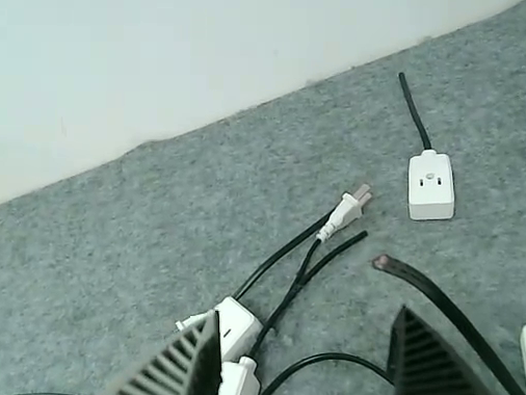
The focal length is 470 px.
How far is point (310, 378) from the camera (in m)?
0.289
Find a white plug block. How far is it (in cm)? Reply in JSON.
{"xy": [431, 200], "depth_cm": 32.4}
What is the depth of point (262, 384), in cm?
29.5
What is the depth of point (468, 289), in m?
0.296
